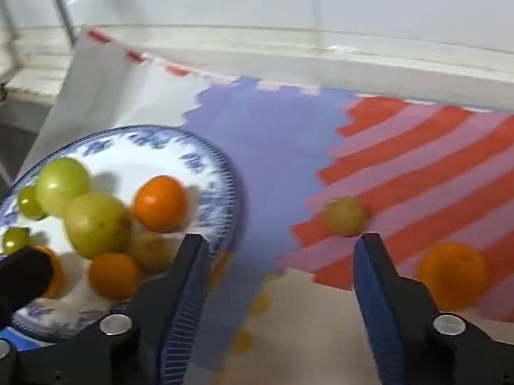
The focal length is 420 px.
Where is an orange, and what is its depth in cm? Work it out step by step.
Position in the image: (162, 199)
Edges: (132, 203), (187, 203)
Size in the image = 187 - 132 = 55 px
Physical size ~ 3.8 cm
Distance = focal length * physical size / size in the image = 420 * 3.8 / 55 = 29.0 cm
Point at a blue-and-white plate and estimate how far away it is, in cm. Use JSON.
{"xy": [121, 158], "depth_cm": 36.3}
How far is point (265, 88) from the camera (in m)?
0.416
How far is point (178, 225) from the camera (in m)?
0.294
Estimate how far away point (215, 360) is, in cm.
21.6
